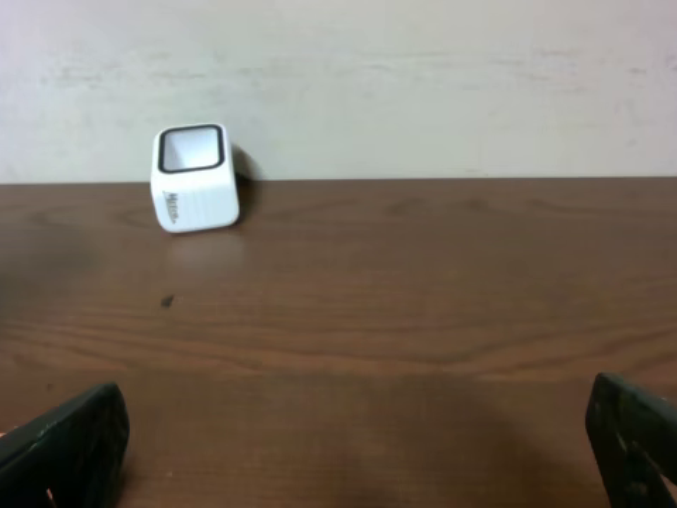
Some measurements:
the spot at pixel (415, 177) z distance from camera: 59.0 centimetres
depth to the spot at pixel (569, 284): 38.5 centimetres
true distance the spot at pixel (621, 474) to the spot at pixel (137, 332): 35.6 centimetres
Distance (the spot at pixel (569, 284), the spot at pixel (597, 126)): 25.0 centimetres
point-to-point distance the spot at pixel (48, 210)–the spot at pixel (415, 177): 46.4 centimetres
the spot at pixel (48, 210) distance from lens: 57.5 centimetres
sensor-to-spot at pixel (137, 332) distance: 36.7 centimetres
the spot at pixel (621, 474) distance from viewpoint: 8.3 centimetres
